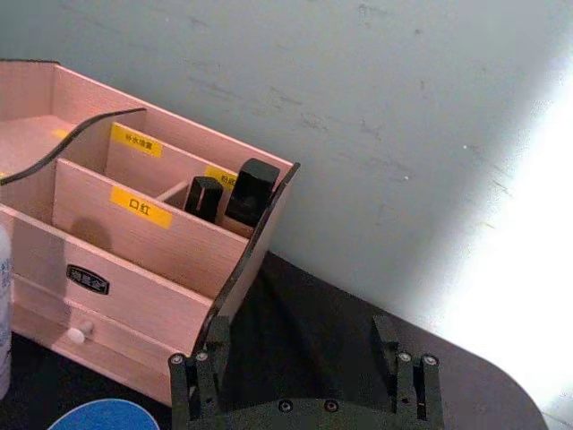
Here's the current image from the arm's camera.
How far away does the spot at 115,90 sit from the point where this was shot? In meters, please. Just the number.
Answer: 0.355
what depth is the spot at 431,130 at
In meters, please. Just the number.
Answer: 0.360
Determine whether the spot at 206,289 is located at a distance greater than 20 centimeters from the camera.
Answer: Yes
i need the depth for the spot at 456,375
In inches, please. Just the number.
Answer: 14.5
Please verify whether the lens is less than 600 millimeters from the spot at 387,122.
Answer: Yes
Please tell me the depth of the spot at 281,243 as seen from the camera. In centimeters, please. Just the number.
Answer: 45.5
